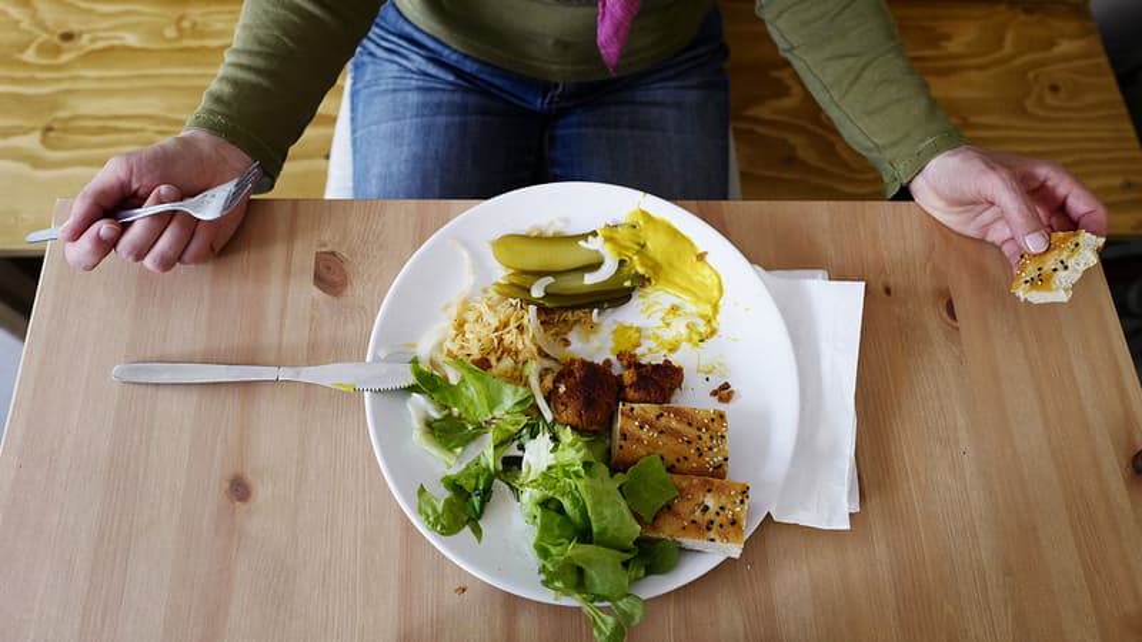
- How wide must the gripper open to fit around the white plate near x=734, y=350?
Options: 9.6cm | 28.0cm | 47.8cm | 16.4cm
- 28.0cm
- How wide does the seeded bread slice near x=671, y=438 measure?
Options: 7.7cm | 26.3cm | 14.2cm | 4.1cm
- 4.1cm
- Compute the norm of the vector from the seeded bread slice near x=671, y=438 to the serrated knife near x=243, y=374.
Options: 8.8cm | 28.1cm | 15.7cm
- 28.1cm
- Whats the length of the green pickle spear near x=577, y=280
Options: 9.6cm | 19.9cm
- 9.6cm
- larger object among the serrated knife near x=243, y=374 and the seeded bread slice near x=671, y=438?
Options: the seeded bread slice | the serrated knife
- the serrated knife
- How long is the white paper napkin near x=820, y=394 in reality?
Options: 27.7cm | 16.8cm | 10.3cm
- 16.8cm
